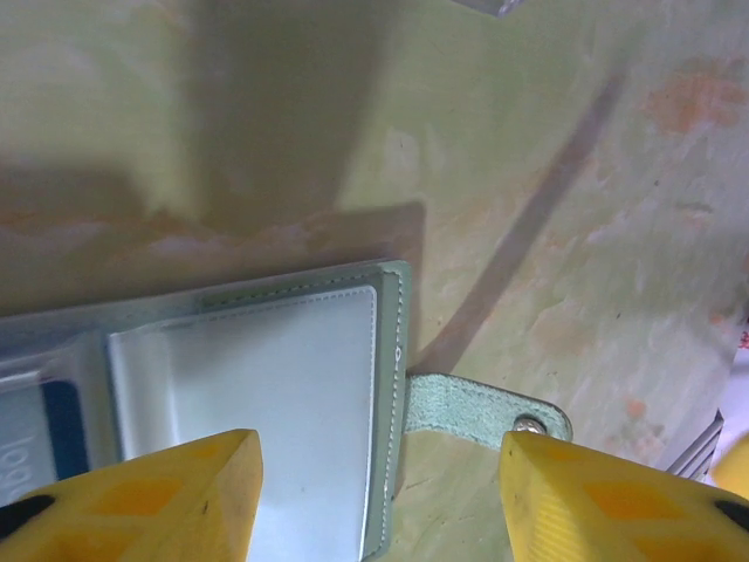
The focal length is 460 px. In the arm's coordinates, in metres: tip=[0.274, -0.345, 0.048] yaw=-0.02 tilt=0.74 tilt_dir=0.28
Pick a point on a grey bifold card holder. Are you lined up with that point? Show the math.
Grey bifold card holder: at (293, 357)
Spot straight below the gripper: (311, 376)
Error right in the picture ~ -0.004 m
Error up in the picture ~ 0.006 m
Picture right, in the arm's axes = (cos(yaw), sin(yaw)) = (cos(-0.02), sin(-0.02)) = (1.000, -0.020)
Picture up, in the arm's axes = (-sin(yaw), cos(yaw)) = (0.020, 1.000)
Move = error right * picture right + error up * picture up = -0.004 * (1.000, -0.020) + 0.006 * (0.020, 1.000) = (-0.004, 0.006) m
Goal = tip + move = (0.274, -0.345) + (-0.004, 0.006) = (0.270, -0.339) m
Length of the move = sqrt((-0.004)**2 + 0.006**2) = 0.007 m
Lined up (within 0.02 m)? 0.007 < 0.02, so yes
